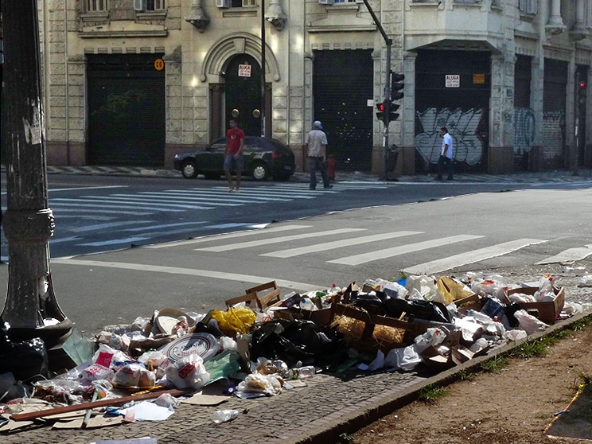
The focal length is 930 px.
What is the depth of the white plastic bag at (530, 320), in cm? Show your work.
Endpoints: (515, 311), (543, 329)
Physical size ≈ 26.2 cm
Size in the image = √((543 - 515)² + (329 - 311)²) = 33 px
Distance from the camera = focal length · physical size / size in the image = 930 · 26.2 / 33 = 738.4 cm
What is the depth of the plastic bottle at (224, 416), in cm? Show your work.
Endpoints: (213, 418), (239, 413)
Physical size ≈ 14.3 cm
Size in the image = √((239 - 213)² + (418 - 413)²) = 26 px
Distance from the camera = focal length · physical size / size in the image = 930 · 14.3 / 26 = 511.5 cm
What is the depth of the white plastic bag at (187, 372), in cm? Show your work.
Endpoints: (165, 374), (209, 374)
Physical size ≈ 27.3 cm
Size in the image = 209 - 165 = 44 px
Distance from the camera = focal length · physical size / size in the image = 930 · 27.3 / 44 = 577.0 cm
